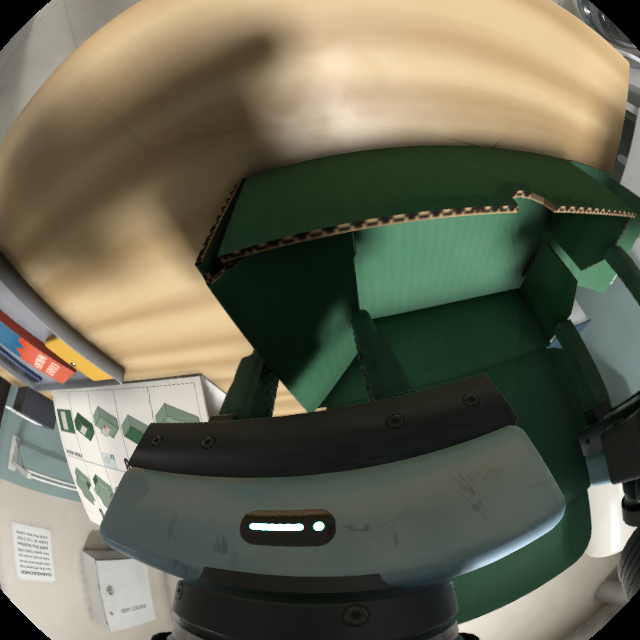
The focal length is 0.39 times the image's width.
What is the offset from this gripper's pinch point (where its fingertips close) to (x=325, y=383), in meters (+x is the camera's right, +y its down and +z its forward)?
(0.006, 0.034, 0.012)

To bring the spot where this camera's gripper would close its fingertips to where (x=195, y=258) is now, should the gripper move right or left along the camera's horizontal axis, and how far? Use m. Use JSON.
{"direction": "left", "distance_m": 0.077}

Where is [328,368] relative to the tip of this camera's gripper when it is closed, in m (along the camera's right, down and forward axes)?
(0.008, 0.023, 0.005)

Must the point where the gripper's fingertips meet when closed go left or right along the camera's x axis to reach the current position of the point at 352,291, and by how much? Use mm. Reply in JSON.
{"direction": "right", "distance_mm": 21}

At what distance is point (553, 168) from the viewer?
7.7cm

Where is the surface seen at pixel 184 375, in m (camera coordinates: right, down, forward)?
(-0.162, 0.066, 0.266)

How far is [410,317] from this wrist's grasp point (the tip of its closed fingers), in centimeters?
9.5

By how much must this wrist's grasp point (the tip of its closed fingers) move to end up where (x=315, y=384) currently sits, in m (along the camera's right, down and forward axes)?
(0.000, 0.032, -0.001)

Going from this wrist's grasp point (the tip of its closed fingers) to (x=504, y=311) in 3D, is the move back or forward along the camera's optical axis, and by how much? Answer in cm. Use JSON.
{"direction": "forward", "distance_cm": 3.5}

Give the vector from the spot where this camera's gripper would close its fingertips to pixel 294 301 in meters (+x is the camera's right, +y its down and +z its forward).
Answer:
(-0.008, -0.015, -0.052)

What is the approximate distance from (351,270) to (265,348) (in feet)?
0.200

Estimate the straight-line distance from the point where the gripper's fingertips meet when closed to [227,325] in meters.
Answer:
0.090

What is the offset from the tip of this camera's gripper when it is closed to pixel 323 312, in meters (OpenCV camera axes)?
(0.004, -0.012, -0.030)

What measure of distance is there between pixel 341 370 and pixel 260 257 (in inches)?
4.76

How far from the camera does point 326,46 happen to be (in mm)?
61

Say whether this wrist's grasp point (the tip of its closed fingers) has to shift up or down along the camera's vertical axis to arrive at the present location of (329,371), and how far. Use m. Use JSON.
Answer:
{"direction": "down", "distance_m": 0.025}

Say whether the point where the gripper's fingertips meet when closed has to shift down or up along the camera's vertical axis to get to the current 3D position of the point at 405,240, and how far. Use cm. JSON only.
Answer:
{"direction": "up", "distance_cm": 5.9}

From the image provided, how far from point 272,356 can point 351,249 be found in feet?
0.207

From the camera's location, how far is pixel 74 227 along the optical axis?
4.02 inches

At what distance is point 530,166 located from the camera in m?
0.078
